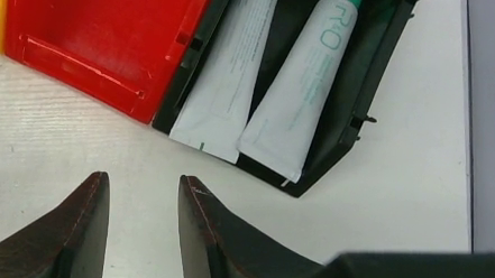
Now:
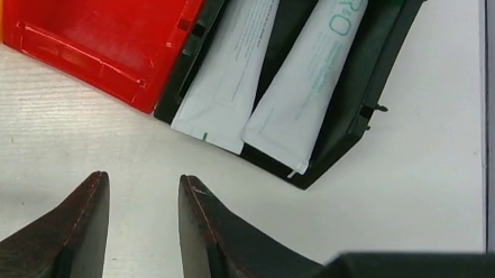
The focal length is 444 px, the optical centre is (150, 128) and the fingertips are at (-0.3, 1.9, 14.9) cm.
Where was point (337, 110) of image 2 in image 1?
[328, 121]
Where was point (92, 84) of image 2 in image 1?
[92, 95]
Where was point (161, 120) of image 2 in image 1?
[159, 130]
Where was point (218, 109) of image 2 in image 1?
[214, 120]
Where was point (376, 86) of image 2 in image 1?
[365, 99]
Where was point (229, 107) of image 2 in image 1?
[225, 117]
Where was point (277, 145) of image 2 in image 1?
[272, 154]
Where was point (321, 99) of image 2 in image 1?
[313, 110]
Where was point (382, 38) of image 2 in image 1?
[370, 53]
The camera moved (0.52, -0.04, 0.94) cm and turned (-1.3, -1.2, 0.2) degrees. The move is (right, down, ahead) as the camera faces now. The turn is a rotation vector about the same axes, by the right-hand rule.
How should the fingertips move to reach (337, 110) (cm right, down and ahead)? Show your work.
Same point in image 1: (328, 121)
Lens distortion: small
Without the rotation = (328, 121) rotated by (1.3, 1.2, -0.2) degrees = (339, 110)
Parallax in x = 339 - 337 = 2 px, too small to triangulate
Estimated depth ≈ 29.1 cm
Right of the camera = (x - centre x) × depth / focal length = (337 - 150) × 29.1 / 444 = 12.3 cm
Down from the camera = (y - centre y) × depth / focal length = (110 - 128) × 29.1 / 444 = -1.2 cm
From the fingertips = (right, down, depth) - fingertips = (12.3, -1.2, 29.1) - (-0.3, 1.9, 14.9) = (12.6, -3.1, 14.2) cm
Between the fingers? no
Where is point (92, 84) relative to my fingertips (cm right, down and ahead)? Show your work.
Same point in image 1: (92, 95)
Lens distortion: small
Without the rotation = (92, 95) rotated by (1.3, 1.2, -0.2) degrees = (101, 85)
Parallax in x = 101 - 92 = 9 px, too small to triangulate
Estimated depth ≈ 31.6 cm
Right of the camera = (x - centre x) × depth / focal length = (92 - 150) × 31.6 / 444 = -4.1 cm
Down from the camera = (y - centre y) × depth / focal length = (84 - 128) × 31.6 / 444 = -3.1 cm
From the fingertips = (right, down, depth) - fingertips = (-4.1, -3.1, 31.6) - (-0.3, 1.9, 14.9) = (-3.8, -5.0, 16.7) cm
Between the fingers? no
